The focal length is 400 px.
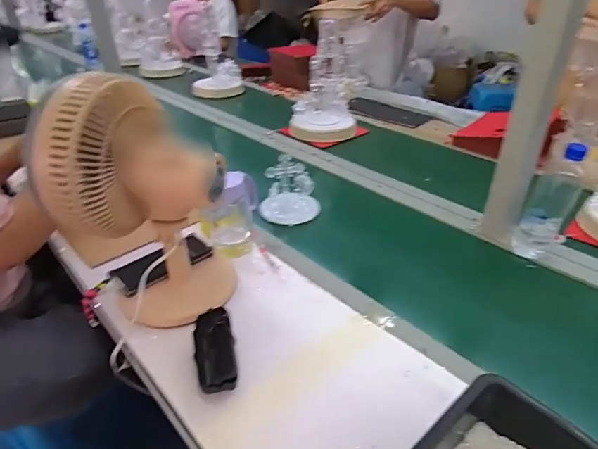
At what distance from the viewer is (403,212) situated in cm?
90.4

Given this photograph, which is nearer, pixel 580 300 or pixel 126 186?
pixel 126 186

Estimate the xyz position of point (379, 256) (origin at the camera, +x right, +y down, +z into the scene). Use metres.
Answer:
(0.185, 0.074, 0.929)

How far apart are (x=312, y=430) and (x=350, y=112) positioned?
3.571ft

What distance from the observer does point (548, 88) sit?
0.639 metres

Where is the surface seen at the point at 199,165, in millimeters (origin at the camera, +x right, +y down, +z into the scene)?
(-136, -80, 552)

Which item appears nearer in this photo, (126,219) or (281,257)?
(126,219)

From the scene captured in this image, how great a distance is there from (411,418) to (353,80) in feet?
4.877

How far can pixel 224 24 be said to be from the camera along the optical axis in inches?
97.30

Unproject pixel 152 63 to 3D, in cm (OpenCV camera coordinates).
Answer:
(-77.0, -84.3, 211.8)

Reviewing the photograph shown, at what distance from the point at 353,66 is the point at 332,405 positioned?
1.489 metres

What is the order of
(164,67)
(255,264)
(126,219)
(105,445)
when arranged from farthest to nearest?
(164,67) → (105,445) → (255,264) → (126,219)

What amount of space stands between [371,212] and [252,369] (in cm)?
49.9

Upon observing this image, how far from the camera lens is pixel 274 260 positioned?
754mm

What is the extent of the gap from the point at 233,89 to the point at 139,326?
136.6 cm

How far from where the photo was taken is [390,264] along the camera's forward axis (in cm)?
92.2

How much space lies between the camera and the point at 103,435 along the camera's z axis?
3.374 feet

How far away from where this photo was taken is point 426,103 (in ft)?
4.890

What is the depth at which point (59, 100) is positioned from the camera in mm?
486

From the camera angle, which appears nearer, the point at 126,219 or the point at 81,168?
the point at 81,168

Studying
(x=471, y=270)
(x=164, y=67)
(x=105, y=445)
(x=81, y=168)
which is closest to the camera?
(x=81, y=168)

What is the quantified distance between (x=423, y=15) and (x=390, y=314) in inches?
57.30

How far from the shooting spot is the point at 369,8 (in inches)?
61.04
